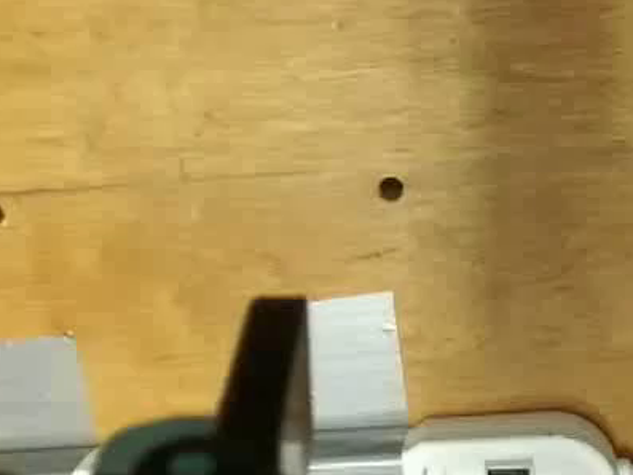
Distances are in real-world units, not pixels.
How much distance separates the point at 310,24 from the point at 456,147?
7.0 centimetres

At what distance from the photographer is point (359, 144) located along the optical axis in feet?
1.453

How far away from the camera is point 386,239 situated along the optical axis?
1.474ft

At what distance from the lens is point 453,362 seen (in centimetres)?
45.5

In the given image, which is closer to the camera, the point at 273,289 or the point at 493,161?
the point at 493,161

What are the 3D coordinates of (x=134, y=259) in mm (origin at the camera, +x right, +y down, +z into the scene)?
(-71, 9, 472)

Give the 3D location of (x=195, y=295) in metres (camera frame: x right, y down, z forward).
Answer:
(-0.047, 0.023, 0.470)

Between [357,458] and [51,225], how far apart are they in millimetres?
152

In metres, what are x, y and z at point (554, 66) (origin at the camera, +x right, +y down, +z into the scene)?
(0.086, -0.062, 0.421)

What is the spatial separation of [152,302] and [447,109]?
0.141m

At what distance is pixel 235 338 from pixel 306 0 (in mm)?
135

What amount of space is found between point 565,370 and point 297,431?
13.10 inches

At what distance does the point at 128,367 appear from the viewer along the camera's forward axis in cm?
48.4

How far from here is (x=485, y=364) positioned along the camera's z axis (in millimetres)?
453

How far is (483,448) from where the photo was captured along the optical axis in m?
0.429

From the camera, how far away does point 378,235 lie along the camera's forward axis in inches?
17.70

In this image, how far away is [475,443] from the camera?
0.430 metres

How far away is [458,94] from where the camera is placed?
1.413ft

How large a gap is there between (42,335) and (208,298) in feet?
0.236
